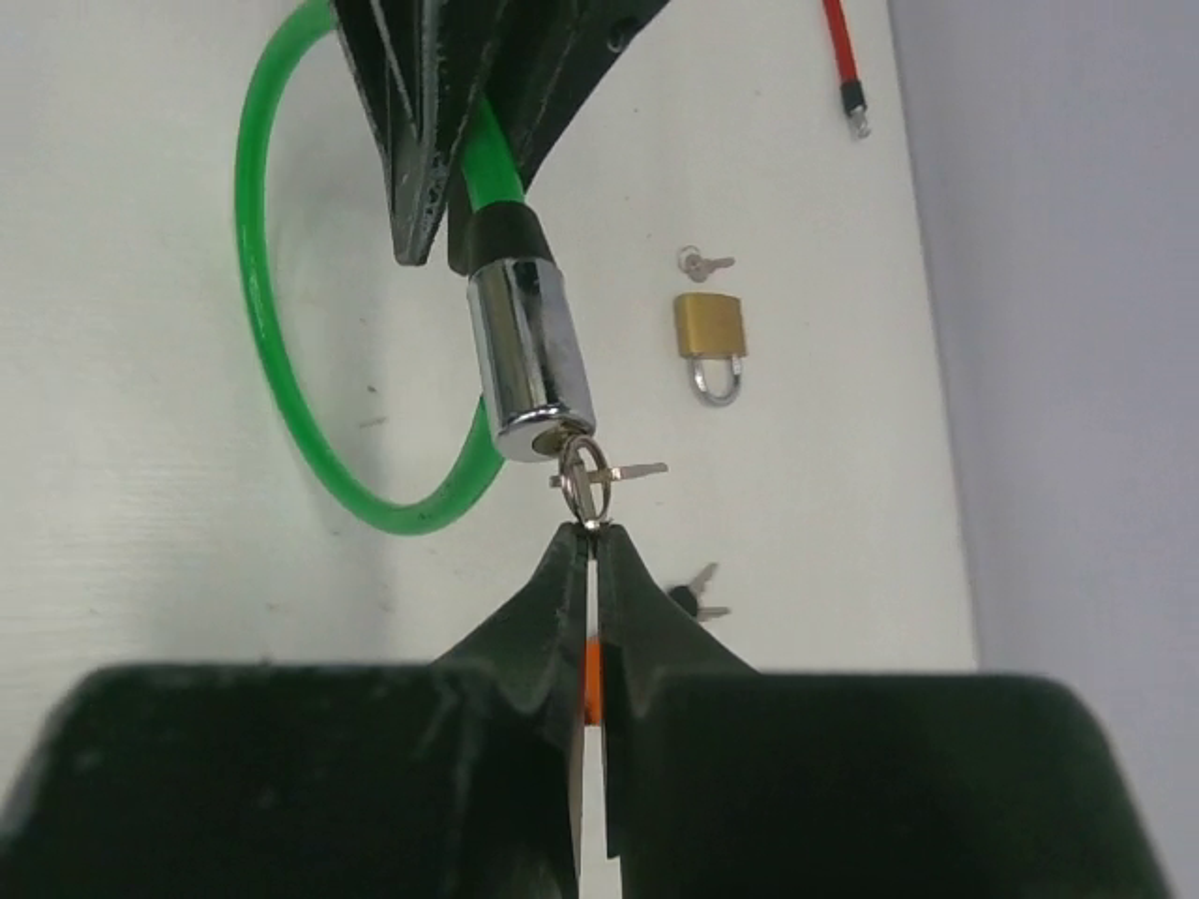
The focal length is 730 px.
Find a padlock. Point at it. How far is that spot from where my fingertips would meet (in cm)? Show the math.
Where the fingertips would meet: pixel (595, 541), depth ≈ 14.9 cm
Padlock: pixel (709, 326), depth ≈ 46.3 cm
Forward = object depth − fingertip depth = 46.3 − 14.9 = 31.4 cm
Right of the fingertips ≈ 6.9 cm
Down from the fingertips ≈ -9.9 cm
Total distance = √(forward² + right² + down²) = √(31.4² + 6.9² + (-9.9)²) = 33.6 cm
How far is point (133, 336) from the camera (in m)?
0.31
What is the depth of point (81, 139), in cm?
31.4
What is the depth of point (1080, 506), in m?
0.54
